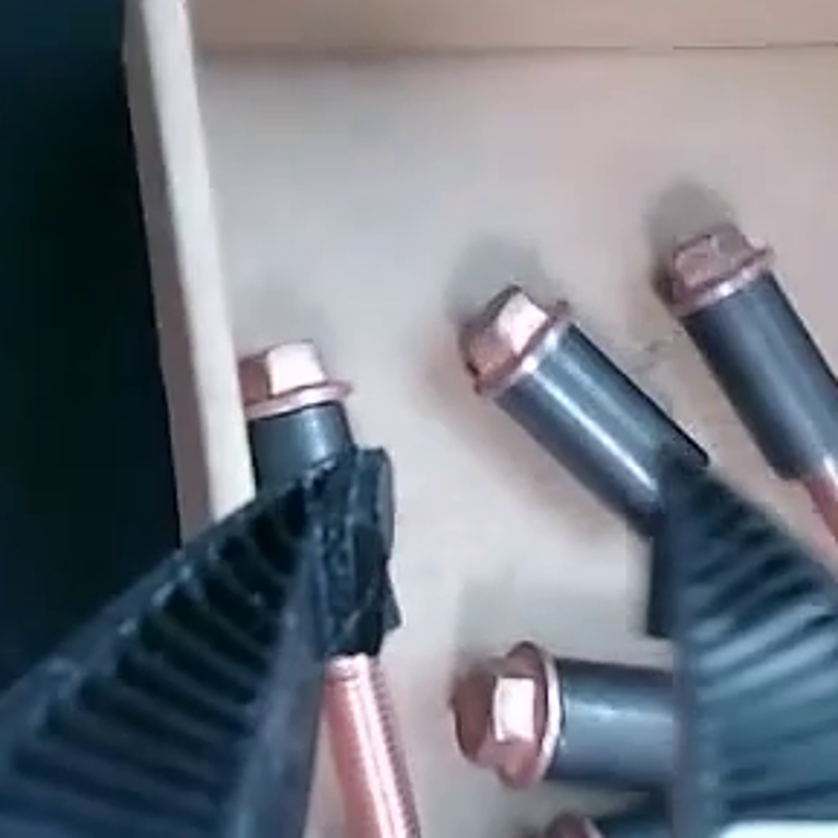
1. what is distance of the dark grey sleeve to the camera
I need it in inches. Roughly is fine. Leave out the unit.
9
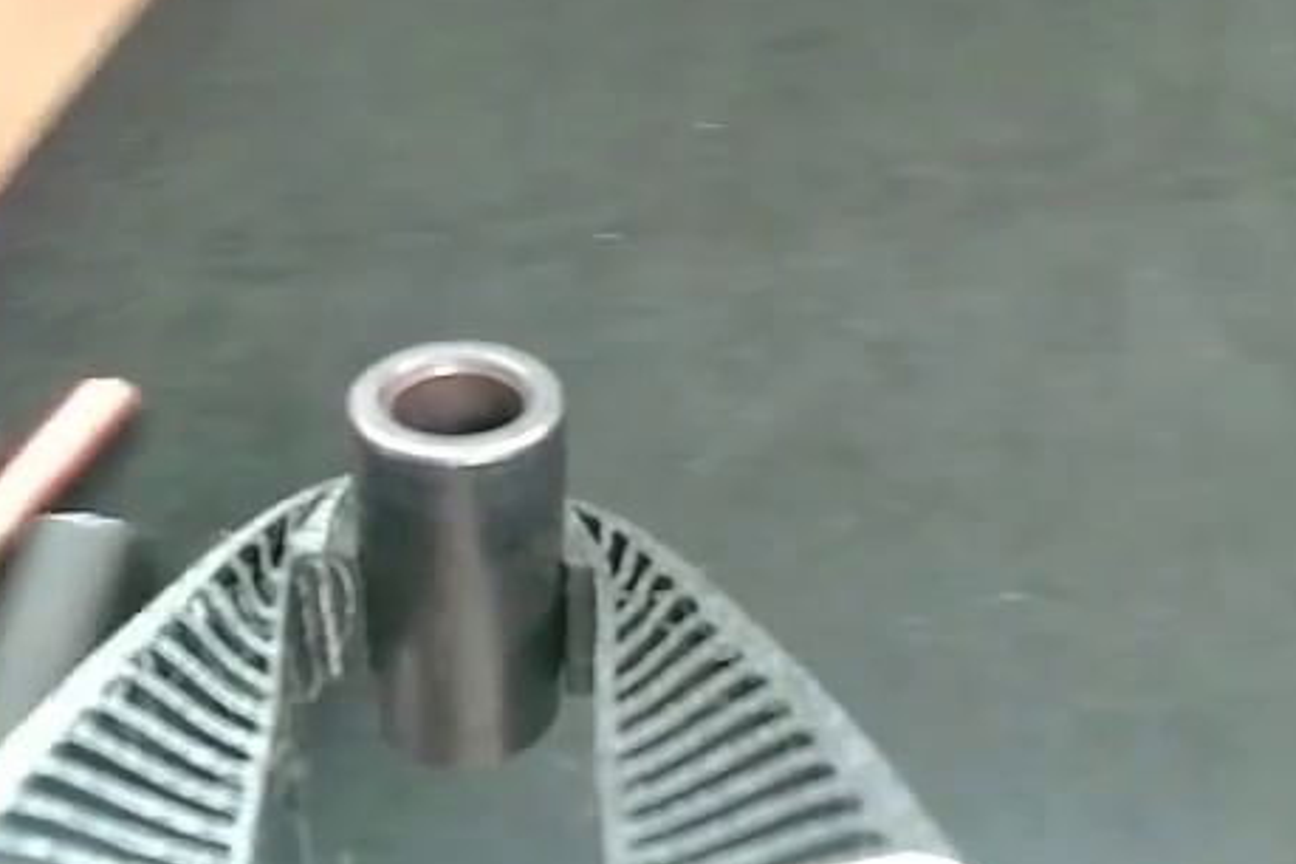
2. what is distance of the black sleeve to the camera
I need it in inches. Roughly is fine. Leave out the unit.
4
